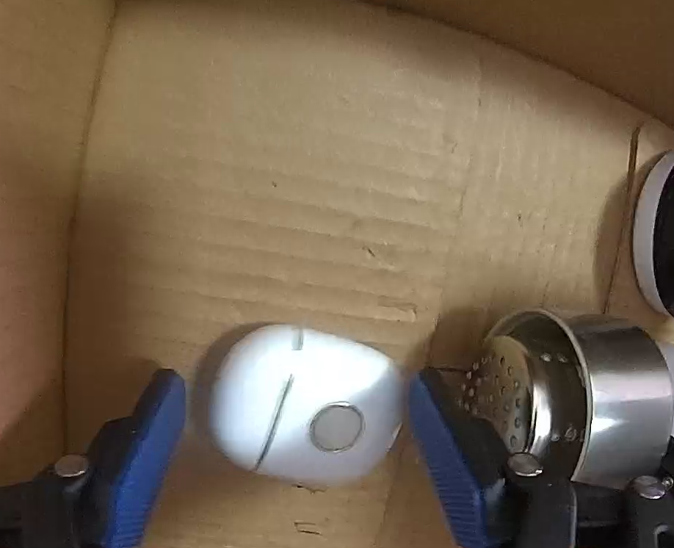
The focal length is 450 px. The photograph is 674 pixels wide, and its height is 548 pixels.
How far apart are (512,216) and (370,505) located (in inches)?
4.36

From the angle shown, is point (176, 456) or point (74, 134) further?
point (176, 456)

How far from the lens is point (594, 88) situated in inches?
5.33

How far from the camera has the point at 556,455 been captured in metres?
0.091

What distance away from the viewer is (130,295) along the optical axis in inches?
4.66

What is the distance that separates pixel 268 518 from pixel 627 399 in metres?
0.120

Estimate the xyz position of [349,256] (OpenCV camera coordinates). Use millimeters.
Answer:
(3, -5, 129)

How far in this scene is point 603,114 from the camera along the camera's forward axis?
0.453 feet

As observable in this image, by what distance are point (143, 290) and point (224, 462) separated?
0.061m

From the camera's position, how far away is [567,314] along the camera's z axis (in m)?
0.113

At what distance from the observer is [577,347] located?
9.9 centimetres

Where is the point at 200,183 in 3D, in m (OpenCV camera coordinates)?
(-0.037, -0.025, 0.117)

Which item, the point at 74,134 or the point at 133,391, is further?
the point at 133,391

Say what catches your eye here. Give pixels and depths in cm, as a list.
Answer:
- white case (307,405): 10.8 cm

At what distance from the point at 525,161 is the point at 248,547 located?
165mm

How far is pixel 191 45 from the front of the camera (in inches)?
4.29

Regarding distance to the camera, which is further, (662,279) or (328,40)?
(662,279)

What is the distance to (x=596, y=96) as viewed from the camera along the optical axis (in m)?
0.136
